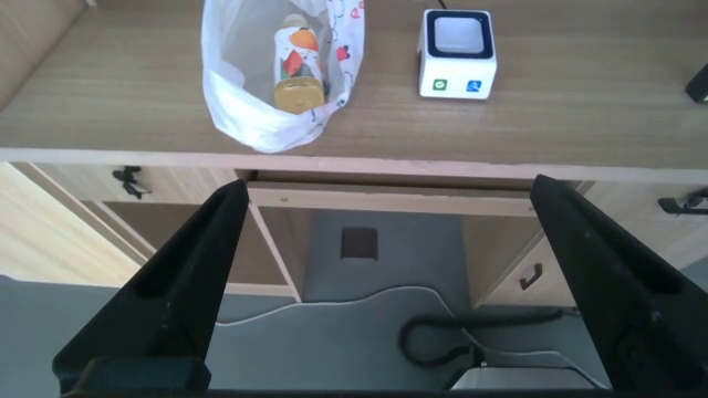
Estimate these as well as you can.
Estimate the distance that separates the scanner at (456, 54) and the bag at (239, 100). In cm, please.
=> The distance separating the scanner at (456, 54) and the bag at (239, 100) is roughly 28.2 centimetres.
How much distance separates the camera from the juice bottle at (299, 66)? In cm, please.
=> Judging by eye, the juice bottle at (299, 66) is 45.3 centimetres from the camera.
Which of the scanner at (456, 54) or the bag at (239, 100) is the shorter distance from the camera?
=> The nearer to the camera, of the scanner at (456, 54) and the bag at (239, 100), is the bag.
